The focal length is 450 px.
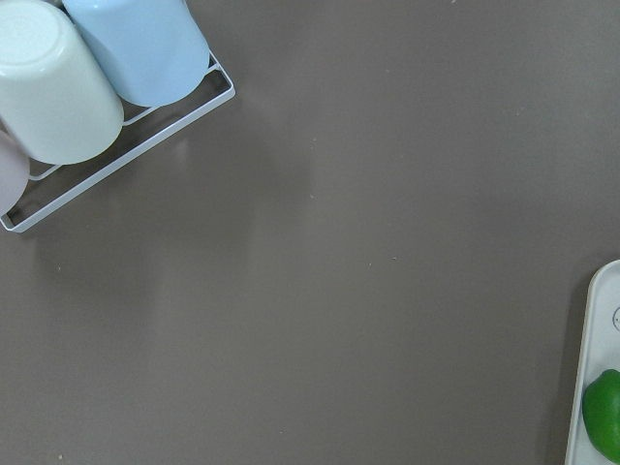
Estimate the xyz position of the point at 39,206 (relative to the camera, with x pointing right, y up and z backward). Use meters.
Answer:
(-0.234, 0.025, -0.389)

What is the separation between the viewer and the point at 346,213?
395 millimetres

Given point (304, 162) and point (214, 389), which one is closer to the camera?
point (214, 389)

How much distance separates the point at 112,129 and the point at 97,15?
81 mm

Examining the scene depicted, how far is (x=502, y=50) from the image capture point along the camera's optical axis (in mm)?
419

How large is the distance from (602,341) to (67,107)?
44.4 cm

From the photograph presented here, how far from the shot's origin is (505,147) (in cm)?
40.7

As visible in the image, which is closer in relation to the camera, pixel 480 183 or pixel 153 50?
pixel 153 50

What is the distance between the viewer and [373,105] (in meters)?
0.409

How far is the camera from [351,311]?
1.261ft

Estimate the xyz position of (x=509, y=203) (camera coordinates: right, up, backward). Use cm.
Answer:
(17.6, 2.8, -40.0)

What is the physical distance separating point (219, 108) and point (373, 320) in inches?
9.12

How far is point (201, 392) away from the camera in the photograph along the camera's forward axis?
373mm

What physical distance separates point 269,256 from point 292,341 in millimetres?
75

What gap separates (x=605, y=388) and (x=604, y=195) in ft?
0.553

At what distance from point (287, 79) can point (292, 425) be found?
0.987 ft

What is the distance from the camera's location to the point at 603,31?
42.5 cm

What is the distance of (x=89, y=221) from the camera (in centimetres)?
38.9

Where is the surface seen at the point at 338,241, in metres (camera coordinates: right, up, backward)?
(0.024, -0.006, -0.392)

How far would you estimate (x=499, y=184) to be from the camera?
40.2cm
